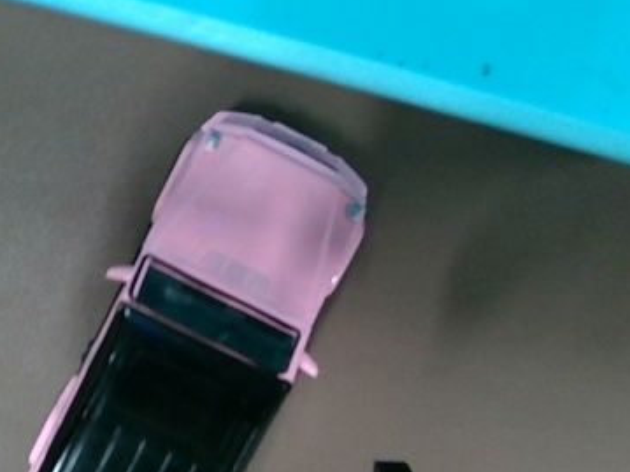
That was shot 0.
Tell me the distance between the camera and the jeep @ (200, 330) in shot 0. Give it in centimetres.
Roughly 15.9 cm.

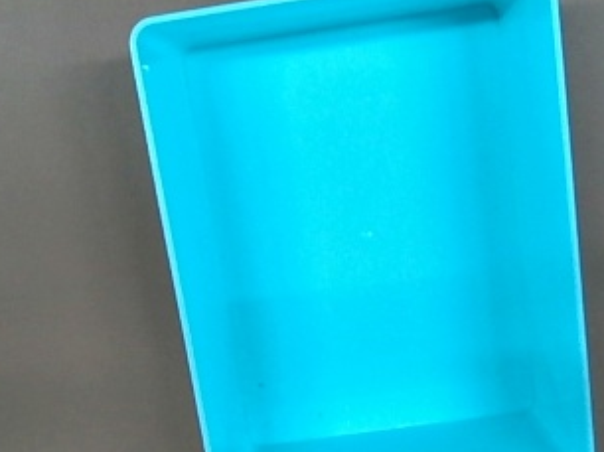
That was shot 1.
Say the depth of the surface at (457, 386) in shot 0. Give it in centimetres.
Close to 21.0 cm.

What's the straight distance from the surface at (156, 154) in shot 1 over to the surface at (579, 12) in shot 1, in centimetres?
Roughly 30.6 cm.

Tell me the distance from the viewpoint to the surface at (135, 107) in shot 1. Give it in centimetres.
Close to 54.5 cm.

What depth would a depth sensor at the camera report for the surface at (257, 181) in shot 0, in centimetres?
The surface at (257, 181) in shot 0 sits about 16.7 cm away.

